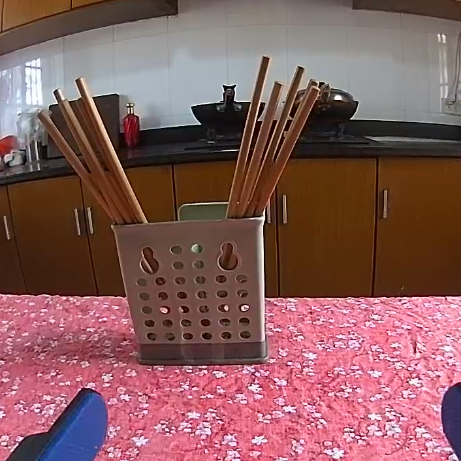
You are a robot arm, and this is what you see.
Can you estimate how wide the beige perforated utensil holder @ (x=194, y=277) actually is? 12.7 cm
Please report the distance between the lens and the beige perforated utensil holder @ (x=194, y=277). 35.0 cm
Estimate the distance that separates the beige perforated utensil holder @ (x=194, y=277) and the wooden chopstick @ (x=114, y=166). 11.9 cm
